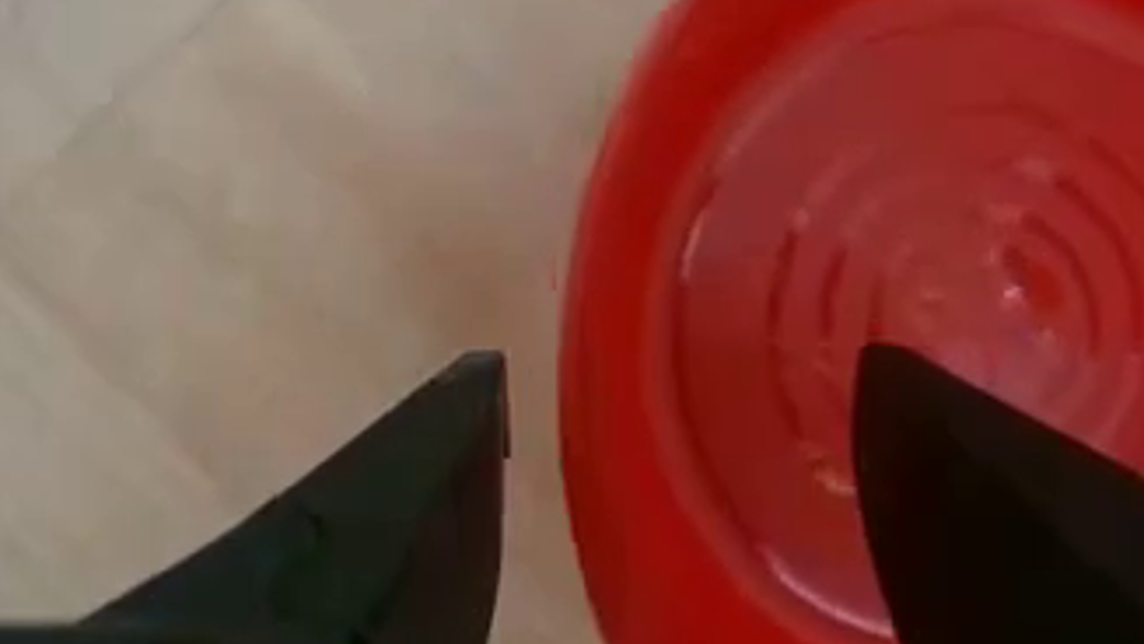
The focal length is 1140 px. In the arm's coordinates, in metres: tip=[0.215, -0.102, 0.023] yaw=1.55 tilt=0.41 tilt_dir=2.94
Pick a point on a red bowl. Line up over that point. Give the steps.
Red bowl: at (1086, 225)
Where the gripper would land: (640, 369)
Gap right in the picture ≈ 0.055 m
Gap up in the picture ≈ 0.017 m
Picture right, in the arm's axes = (cos(yaw), sin(yaw)) = (cos(1.55), sin(1.55)) = (0.021, 1.000)
Picture up, in the arm's axes = (-sin(yaw), cos(yaw)) = (-1.000, 0.021)
Move = gap right * picture right + gap up * picture up = 0.055 * (0.021, 1.000) + 0.017 * (-1.000, 0.021) = (-0.016, 0.055) m
Target = tip + move = (0.215, -0.102) + (-0.016, 0.055) = (0.199, -0.047) m
Length of the move = sqrt((-0.016)^2 + 0.055^2) = 0.057 m
Lined up to begin with (within 0.02 m)? 0.057 >= 0.02, so no
